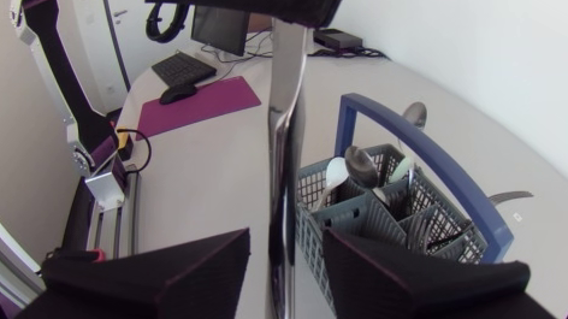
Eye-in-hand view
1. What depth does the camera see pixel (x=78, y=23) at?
It's roughly 191.0 cm from the lens.
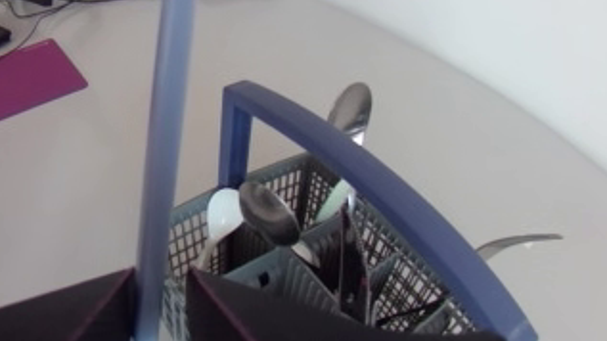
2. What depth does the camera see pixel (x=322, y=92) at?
It's roughly 64.4 cm from the lens.
